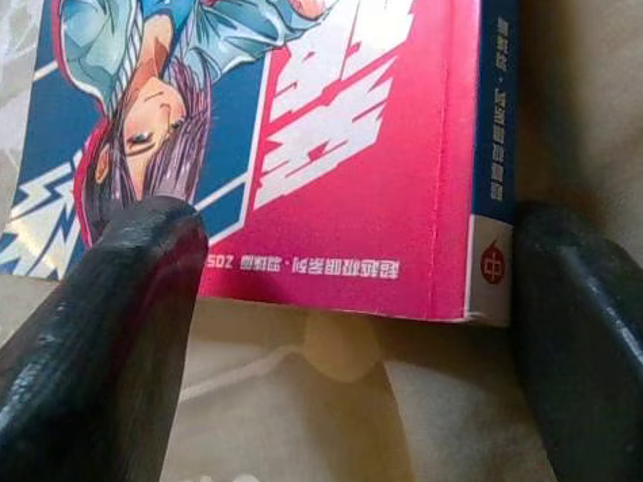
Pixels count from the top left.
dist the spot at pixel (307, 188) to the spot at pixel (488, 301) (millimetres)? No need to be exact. About 40 millimeters apart.
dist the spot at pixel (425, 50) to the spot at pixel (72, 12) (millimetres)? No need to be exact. About 135 millimeters apart.
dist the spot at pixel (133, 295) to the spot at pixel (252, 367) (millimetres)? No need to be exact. About 60 millimeters apart.
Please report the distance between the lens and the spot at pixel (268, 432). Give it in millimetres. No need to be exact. Close to 116 millimeters.
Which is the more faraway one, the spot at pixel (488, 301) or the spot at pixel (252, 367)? The spot at pixel (252, 367) is further away.
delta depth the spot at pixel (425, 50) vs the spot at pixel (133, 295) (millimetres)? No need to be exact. Roughly 23 millimeters farther from the camera.
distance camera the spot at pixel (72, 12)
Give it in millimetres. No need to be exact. Approximately 172 millimeters.
